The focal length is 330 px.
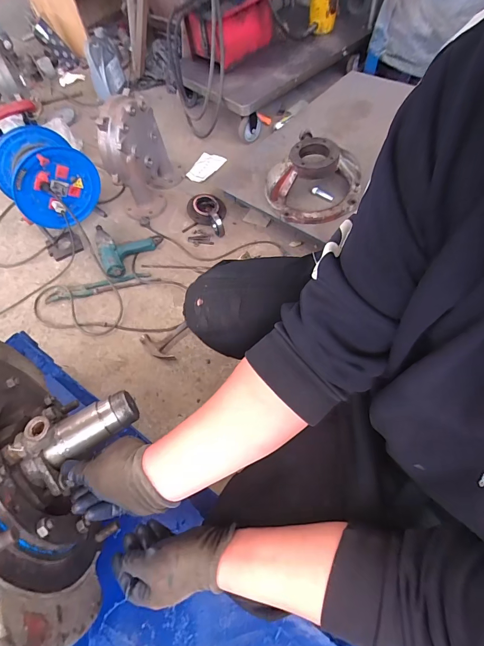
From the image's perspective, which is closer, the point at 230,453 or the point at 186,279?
the point at 230,453

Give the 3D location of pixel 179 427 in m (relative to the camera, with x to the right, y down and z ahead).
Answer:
(-0.075, 0.126, 0.400)

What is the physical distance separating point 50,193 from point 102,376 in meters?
0.679

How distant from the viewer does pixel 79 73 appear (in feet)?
6.850

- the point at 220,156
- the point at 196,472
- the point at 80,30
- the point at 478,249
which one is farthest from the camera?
the point at 80,30

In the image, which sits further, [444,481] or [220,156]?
[220,156]

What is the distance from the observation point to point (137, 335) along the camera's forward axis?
1093 millimetres

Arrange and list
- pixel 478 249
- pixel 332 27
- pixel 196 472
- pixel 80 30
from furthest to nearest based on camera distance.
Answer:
pixel 80 30
pixel 332 27
pixel 196 472
pixel 478 249

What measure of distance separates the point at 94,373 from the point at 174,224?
0.657m

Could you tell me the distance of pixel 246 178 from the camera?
50.94 inches

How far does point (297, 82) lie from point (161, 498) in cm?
186.8

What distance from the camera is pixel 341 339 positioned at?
31.5cm

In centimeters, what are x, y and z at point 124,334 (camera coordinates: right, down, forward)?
(-39.0, 3.8, 109.7)

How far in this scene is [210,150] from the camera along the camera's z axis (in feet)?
5.265

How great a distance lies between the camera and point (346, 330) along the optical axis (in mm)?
308

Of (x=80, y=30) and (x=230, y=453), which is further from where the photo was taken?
(x=80, y=30)

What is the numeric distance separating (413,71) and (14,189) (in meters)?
1.853

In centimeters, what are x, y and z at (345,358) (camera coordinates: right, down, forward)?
(10.1, 3.5, 32.0)

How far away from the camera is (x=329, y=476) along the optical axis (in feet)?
1.528

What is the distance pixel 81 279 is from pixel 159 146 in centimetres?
63.2

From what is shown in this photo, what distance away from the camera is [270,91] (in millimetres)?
1497

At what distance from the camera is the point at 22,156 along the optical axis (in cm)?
112.3

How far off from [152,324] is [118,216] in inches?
22.25
